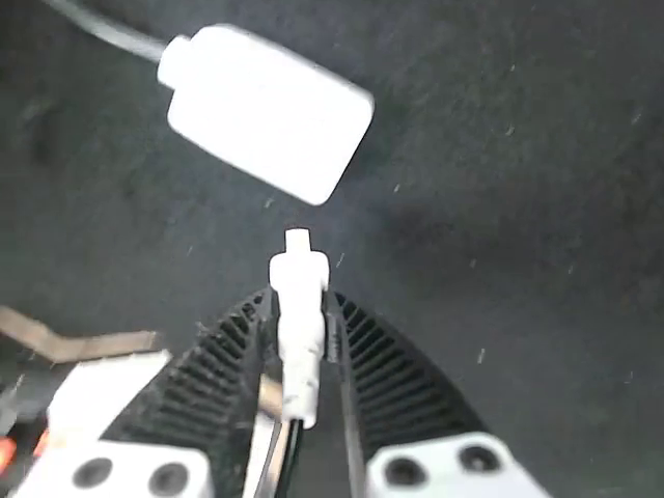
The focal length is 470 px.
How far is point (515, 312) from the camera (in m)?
0.171
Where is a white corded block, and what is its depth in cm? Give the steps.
Pixel: (252, 103)
Edges: (162, 56), (351, 155)
Size in the image = √((351 - 162)² + (155 - 56)²) = 213 px
Real size ≈ 5.9 cm
Distance from the camera = focal length · real size / size in the image = 470 · 5.9 / 213 = 13.0 cm
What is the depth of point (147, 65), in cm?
13.6
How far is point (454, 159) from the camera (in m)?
0.144
